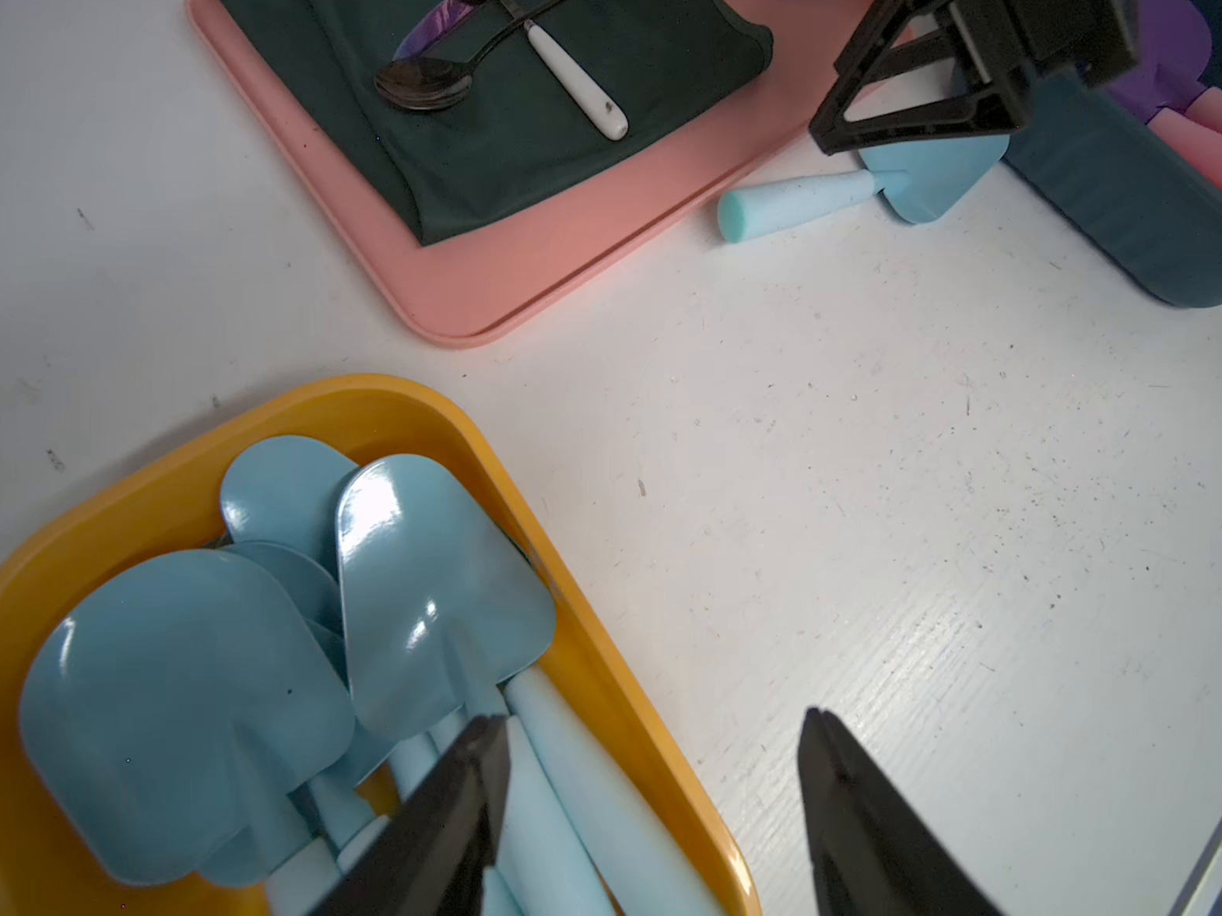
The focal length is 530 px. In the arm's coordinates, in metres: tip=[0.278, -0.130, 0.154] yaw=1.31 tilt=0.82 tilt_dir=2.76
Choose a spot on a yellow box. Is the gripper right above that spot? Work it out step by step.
Yellow box: pixel (370, 415)
Going straight down, the gripper lands at: (625, 693)
Gap right in the picture ≈ -0.094 m
Gap up in the picture ≈ 0.088 m
Picture right, in the arm's axes = (cos(yaw), sin(yaw)) = (cos(1.31), sin(1.31)) = (0.258, 0.966)
Picture up, in the arm's axes = (-sin(yaw), cos(yaw)) = (-0.966, 0.258)
Move = gap right · picture right + gap up · picture up = -0.094 · (0.258, 0.966) + 0.088 · (-0.966, 0.258) = (-0.109, -0.068) m
Target = tip + move = (0.278, -0.130) + (-0.109, -0.068) = (0.169, -0.198) m
Length of the move = √((-0.109)² + (-0.068)²) = 0.128 m
Lined up (within 0.02 m)? 0.128 ≥ 0.02, so no
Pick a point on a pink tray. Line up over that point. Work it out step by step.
Pink tray: pixel (464, 295)
Going straight down, the gripper lands at: (625, 693)
Gap right in the picture ≈ -0.079 m
Gap up in the picture ≈ 0.169 m
Picture right, in the arm's axes = (cos(yaw), sin(yaw)) = (cos(1.31), sin(1.31)) = (0.258, 0.966)
Picture up, in the arm's axes = (-sin(yaw), cos(yaw)) = (-0.966, 0.258)
Move = gap right · picture right + gap up · picture up = -0.079 · (0.258, 0.966) + 0.169 · (-0.966, 0.258) = (-0.184, -0.033) m
Target = tip + move = (0.278, -0.130) + (-0.184, -0.033) = (0.094, -0.163) m
Length of the move = √((-0.184)² + (-0.033)²) = 0.187 m
Already lined up (within 0.02 m)? 0.187 ≥ 0.02, so no
